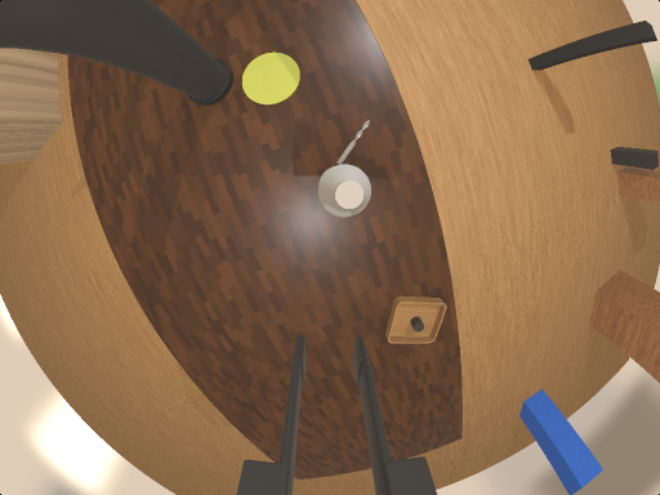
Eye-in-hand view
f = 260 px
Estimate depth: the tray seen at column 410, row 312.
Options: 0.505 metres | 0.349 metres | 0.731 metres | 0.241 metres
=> 0.505 metres
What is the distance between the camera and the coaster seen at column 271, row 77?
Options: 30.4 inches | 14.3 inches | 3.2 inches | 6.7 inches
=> 14.3 inches
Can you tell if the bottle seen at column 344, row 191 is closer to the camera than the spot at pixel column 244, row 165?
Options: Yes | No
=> Yes
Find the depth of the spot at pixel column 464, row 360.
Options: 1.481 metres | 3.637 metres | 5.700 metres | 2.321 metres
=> 1.481 metres
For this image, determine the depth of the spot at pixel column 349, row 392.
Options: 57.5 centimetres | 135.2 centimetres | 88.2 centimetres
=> 57.5 centimetres
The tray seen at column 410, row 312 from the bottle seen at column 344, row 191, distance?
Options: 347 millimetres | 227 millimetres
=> 347 millimetres
